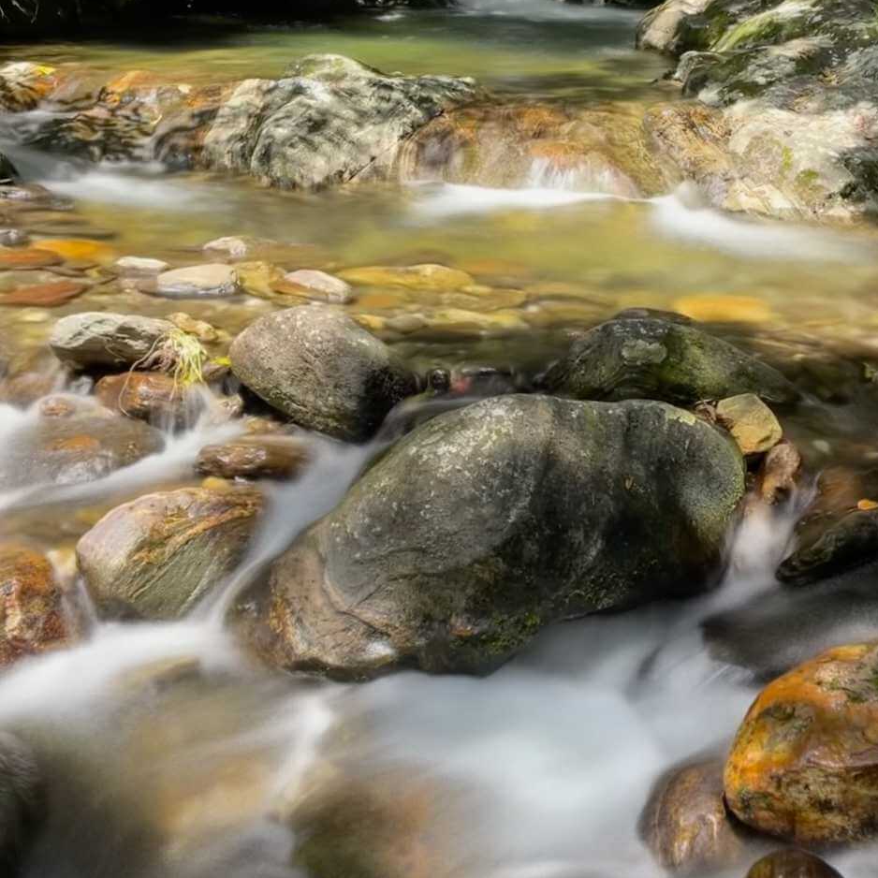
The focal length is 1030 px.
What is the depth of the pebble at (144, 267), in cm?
511.7
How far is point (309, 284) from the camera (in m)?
4.969
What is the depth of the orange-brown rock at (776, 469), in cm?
356.1
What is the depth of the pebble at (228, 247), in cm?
551.6
